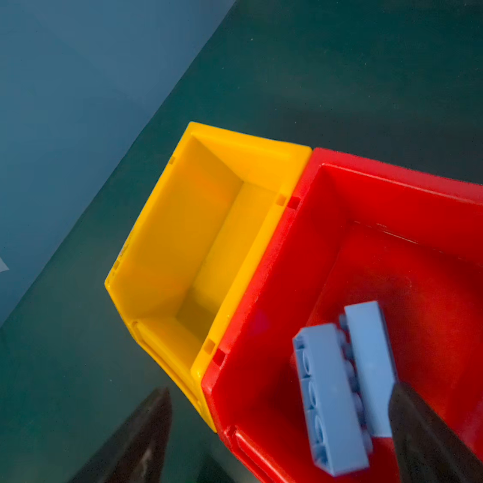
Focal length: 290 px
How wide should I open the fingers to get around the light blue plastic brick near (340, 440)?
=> 30mm
